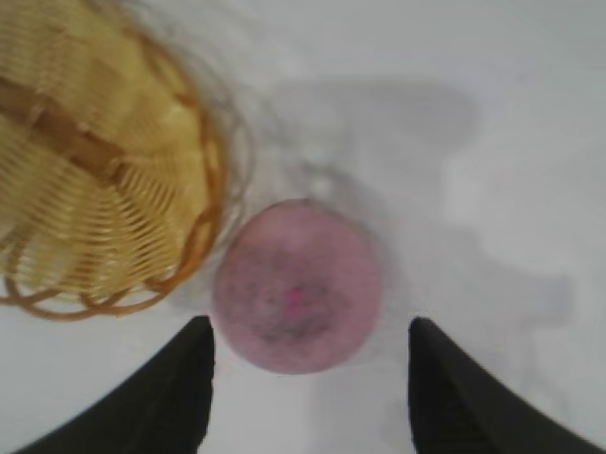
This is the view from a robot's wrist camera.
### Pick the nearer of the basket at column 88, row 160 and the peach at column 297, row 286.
Closer: the peach

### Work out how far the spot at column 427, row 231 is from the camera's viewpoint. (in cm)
20.1 centimetres, roughly.

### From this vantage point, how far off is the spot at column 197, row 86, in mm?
Around 204 millimetres.

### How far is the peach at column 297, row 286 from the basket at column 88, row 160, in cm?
They're about 9.9 centimetres apart.

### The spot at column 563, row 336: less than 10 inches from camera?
yep

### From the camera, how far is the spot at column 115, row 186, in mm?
Roughly 202 millimetres.

